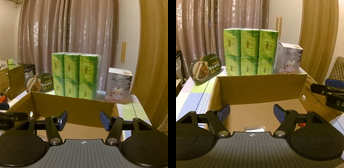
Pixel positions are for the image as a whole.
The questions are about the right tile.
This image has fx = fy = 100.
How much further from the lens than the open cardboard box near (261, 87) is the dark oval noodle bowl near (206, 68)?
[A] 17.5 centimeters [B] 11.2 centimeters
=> B
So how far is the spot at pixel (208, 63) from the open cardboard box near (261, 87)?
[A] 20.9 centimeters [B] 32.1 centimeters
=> B
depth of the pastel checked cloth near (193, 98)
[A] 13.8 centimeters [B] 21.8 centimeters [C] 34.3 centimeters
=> C
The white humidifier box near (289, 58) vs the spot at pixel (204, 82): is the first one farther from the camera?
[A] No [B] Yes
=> B
